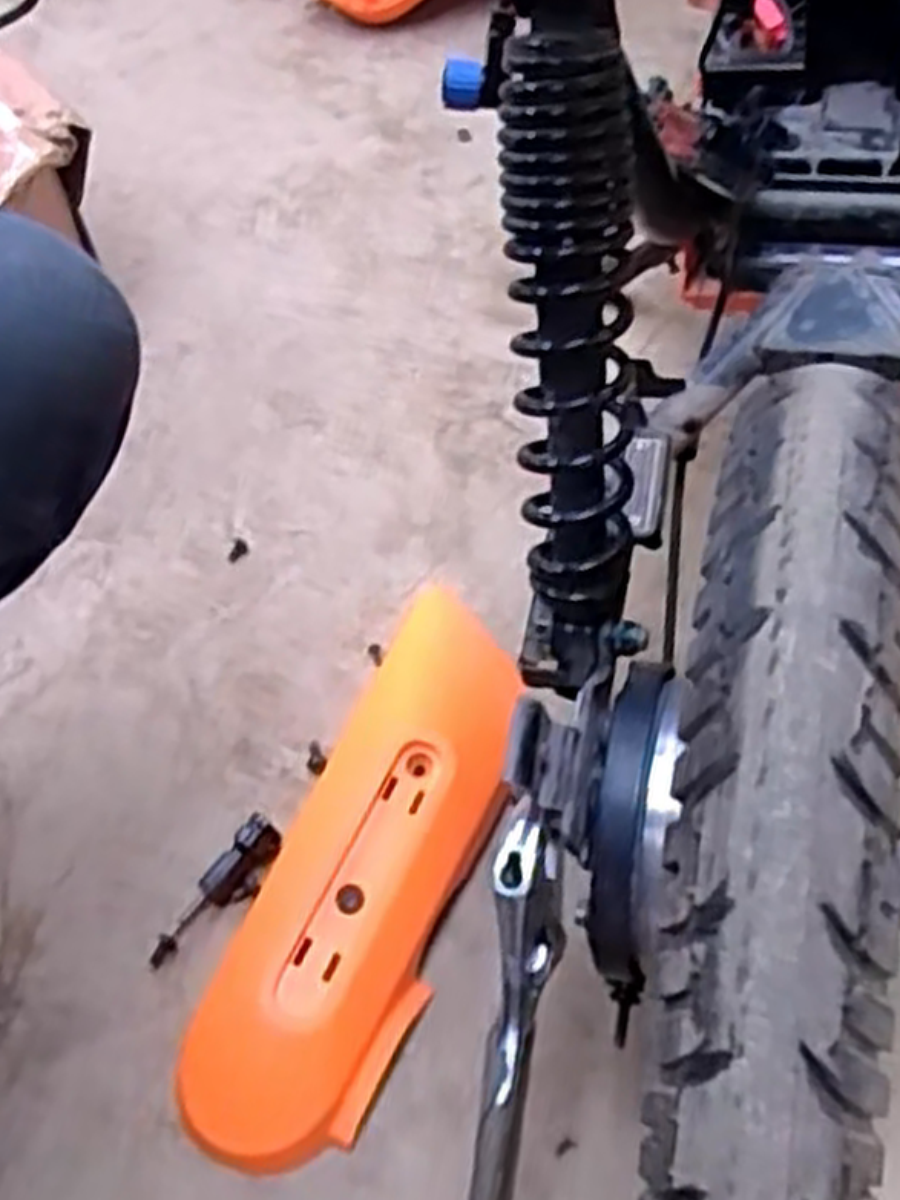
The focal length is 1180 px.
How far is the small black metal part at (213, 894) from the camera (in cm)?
64.9
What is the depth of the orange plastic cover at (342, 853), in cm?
65.5
